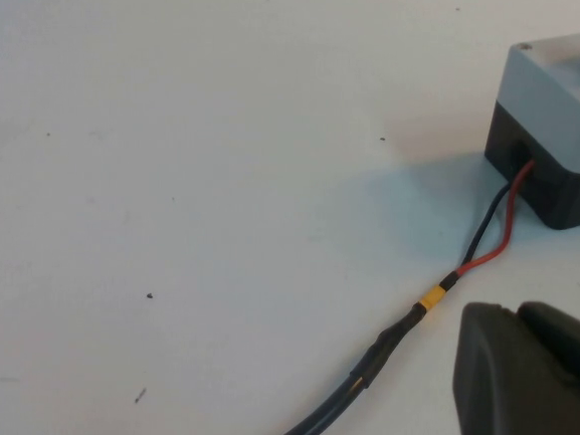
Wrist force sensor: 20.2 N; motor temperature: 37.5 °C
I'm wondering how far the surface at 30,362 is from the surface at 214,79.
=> Approximately 10 inches.
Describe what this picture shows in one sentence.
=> A cable runs from a grey and black object across a pale, speckled surface, with a dark part of the gripper at the lower right.
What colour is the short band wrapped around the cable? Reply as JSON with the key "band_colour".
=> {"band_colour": "yellow"}
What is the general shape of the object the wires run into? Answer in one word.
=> Boxy
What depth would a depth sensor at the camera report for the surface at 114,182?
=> Approximately 14 inches.
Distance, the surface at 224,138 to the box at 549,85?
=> Approximately 7 inches.
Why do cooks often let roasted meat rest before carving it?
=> Resting helps the meat hold on to its juices when it is cut.
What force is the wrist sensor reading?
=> The wrist sensor is reading 20.2 N.
